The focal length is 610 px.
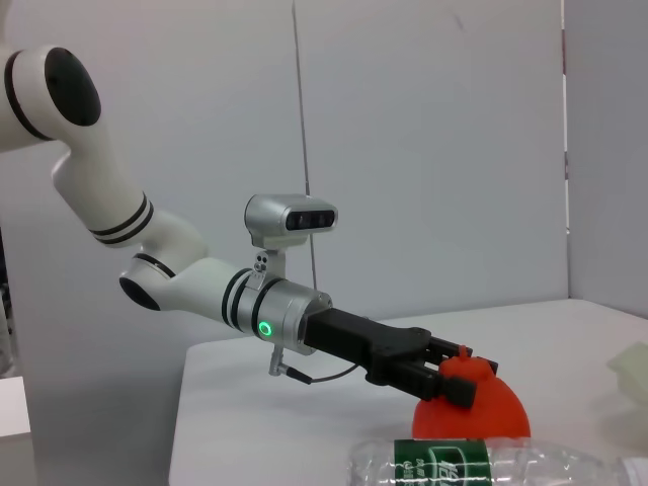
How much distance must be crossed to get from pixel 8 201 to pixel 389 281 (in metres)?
0.541

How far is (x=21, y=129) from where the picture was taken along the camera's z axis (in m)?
0.502

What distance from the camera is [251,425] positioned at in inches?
22.69

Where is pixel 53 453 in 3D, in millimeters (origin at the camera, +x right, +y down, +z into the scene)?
(-391, 294, 871)

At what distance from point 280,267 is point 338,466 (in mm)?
194

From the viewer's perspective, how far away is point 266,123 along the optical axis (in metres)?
0.870

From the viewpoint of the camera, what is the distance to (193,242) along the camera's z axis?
639 millimetres

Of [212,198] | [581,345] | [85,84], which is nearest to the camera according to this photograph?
[85,84]

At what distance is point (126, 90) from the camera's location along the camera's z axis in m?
0.829

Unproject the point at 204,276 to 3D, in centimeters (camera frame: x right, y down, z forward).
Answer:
(-12.5, 3.2, 60.2)

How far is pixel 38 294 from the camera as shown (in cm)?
83.9

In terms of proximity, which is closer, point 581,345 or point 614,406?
point 614,406

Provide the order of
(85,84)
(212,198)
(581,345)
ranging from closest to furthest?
(85,84) < (581,345) < (212,198)

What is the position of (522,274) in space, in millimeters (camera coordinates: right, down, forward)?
(304, 48, 975)

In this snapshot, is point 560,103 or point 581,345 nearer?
point 581,345

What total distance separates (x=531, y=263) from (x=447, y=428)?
570mm

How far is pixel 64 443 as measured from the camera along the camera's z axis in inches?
34.34

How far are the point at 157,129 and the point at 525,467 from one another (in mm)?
663

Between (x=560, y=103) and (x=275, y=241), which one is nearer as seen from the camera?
(x=275, y=241)

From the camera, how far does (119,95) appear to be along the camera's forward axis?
828 millimetres

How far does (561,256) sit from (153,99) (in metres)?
0.660

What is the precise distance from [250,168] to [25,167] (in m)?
0.293

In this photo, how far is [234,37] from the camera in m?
0.844
